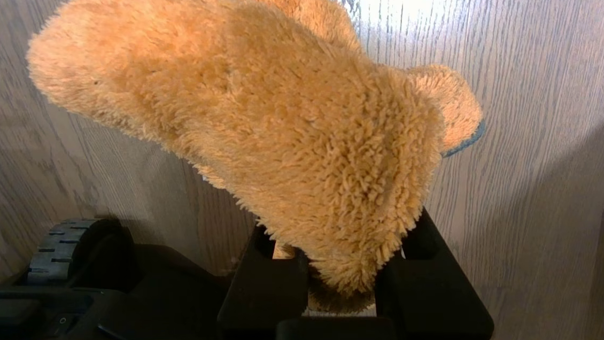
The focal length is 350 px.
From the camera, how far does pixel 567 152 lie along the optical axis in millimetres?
463

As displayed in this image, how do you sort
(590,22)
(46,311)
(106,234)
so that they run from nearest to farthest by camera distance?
(46,311), (590,22), (106,234)

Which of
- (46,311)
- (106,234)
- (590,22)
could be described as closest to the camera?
(46,311)

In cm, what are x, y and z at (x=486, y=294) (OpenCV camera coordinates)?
(31.0, 21.0, 57.5)

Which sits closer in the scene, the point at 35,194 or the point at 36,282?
the point at 36,282

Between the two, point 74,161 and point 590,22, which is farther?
point 74,161

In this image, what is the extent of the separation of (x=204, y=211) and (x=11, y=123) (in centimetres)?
28.7

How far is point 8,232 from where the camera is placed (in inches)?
21.49

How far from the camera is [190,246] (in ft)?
1.80

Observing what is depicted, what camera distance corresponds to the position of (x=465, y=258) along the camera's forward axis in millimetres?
547

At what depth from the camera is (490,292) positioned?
0.57m

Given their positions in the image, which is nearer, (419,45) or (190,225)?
(419,45)

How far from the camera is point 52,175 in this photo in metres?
0.50

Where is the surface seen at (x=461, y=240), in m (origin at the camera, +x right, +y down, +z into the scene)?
(0.246, 0.109, 0.533)

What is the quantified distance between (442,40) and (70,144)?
516 mm

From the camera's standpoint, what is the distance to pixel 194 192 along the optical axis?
1.663ft

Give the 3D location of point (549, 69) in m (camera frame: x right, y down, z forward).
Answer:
(0.310, -0.126, 0.418)

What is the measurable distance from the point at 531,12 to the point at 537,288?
1.446 ft

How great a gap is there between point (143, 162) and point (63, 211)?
165mm

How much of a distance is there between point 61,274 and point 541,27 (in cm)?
64.8

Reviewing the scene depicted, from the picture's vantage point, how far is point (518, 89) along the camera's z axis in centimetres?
43.2

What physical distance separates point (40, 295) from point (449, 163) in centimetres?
52.0

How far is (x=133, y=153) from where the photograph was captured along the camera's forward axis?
0.48 m
